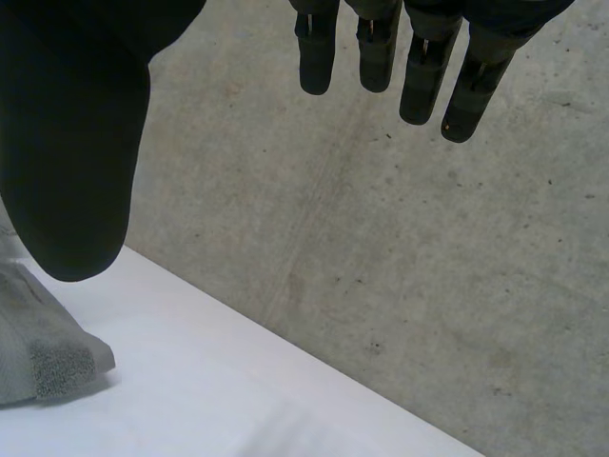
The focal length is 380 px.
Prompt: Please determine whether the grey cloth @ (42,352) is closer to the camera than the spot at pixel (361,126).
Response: yes

